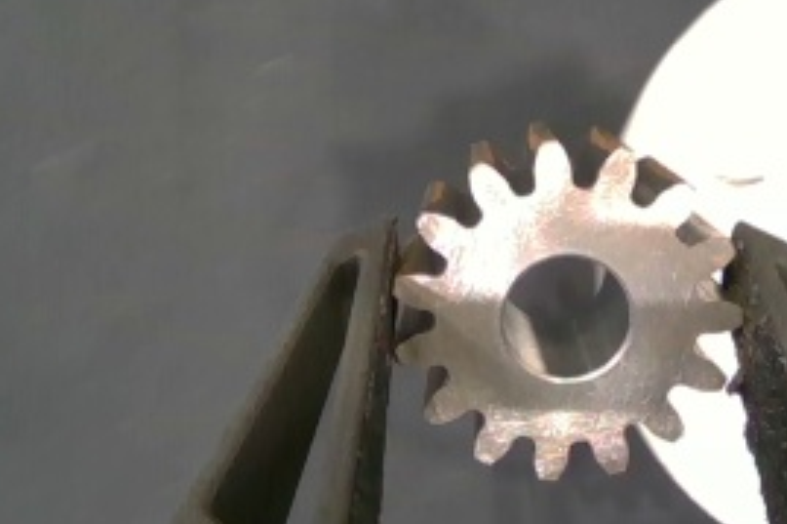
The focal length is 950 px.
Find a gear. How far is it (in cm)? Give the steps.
Pixel: (510, 273)
Opposite edges: (439, 185), (681, 427)
Span in pixels = √((681 − 439)² + (427 − 185)²) = 342 px
Real span ≈ 4.3 cm
Depth = focal length × real span ÷ span in pixels = 950 × 4.3 ÷ 342 = 11.9 cm
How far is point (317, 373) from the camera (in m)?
0.097
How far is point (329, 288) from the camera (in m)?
0.103
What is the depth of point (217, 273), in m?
0.194
